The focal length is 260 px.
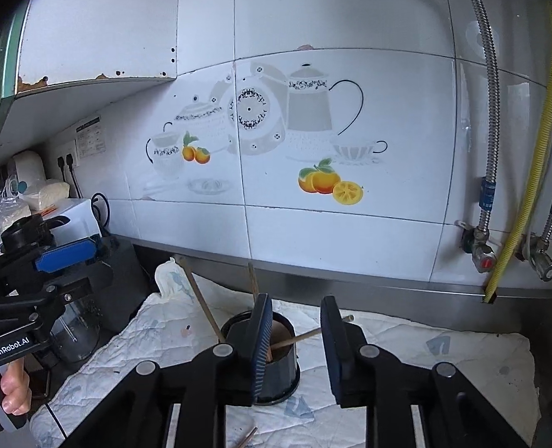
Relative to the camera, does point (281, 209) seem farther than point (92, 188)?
No

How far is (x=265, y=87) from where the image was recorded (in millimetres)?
350

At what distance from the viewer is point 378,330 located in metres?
0.39

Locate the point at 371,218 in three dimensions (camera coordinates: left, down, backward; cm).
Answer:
(-14.7, -0.9, -37.4)

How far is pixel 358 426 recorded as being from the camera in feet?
0.85

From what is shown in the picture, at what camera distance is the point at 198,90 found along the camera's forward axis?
38.9 centimetres

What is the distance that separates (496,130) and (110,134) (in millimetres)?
755

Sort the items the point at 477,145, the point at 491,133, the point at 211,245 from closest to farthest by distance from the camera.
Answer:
the point at 491,133 → the point at 477,145 → the point at 211,245

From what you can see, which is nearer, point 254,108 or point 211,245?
point 254,108

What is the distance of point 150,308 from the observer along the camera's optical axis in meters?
0.52

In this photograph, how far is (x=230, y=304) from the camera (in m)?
0.50

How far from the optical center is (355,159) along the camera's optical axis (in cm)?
34.8

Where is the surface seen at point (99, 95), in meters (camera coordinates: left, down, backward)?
(0.328, -0.236, -0.340)

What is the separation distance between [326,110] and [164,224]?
1.388 ft

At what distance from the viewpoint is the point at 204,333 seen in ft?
1.49

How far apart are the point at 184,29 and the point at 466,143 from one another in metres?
0.51

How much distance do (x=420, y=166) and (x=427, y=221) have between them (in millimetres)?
88

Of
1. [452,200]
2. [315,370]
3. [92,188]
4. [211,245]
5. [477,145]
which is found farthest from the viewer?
[92,188]

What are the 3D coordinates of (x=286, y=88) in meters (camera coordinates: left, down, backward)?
(-0.013, -0.201, -0.340)

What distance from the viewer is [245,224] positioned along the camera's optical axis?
1.524 feet

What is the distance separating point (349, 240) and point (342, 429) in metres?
0.30

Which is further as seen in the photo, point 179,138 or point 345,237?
point 179,138

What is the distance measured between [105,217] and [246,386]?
0.76 metres
